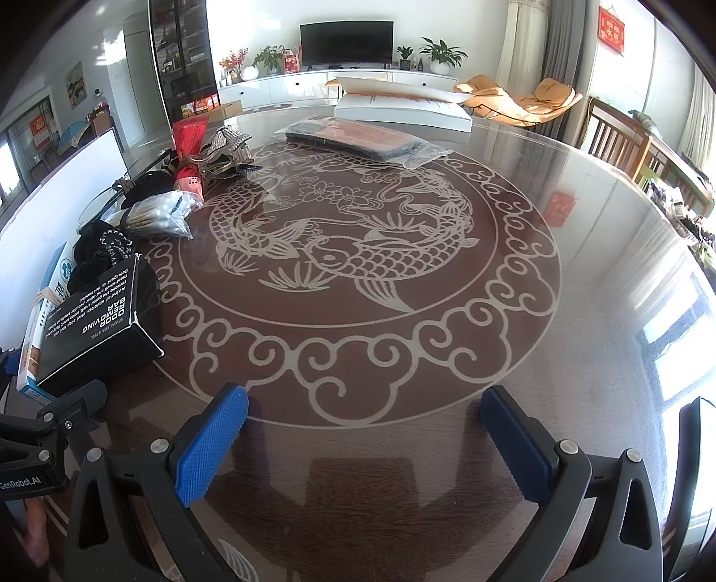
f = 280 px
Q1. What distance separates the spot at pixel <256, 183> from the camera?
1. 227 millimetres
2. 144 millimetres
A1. 1

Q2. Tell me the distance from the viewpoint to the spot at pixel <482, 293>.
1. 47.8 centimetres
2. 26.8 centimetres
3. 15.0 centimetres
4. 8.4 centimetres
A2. 3

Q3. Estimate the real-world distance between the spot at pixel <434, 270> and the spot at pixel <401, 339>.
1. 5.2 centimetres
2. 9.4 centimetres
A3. 1

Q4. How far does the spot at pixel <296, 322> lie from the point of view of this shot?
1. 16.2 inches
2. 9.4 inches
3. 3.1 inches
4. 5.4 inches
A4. 4

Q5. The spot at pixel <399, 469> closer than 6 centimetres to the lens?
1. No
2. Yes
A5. 1

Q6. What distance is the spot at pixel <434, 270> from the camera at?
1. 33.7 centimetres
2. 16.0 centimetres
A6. 2

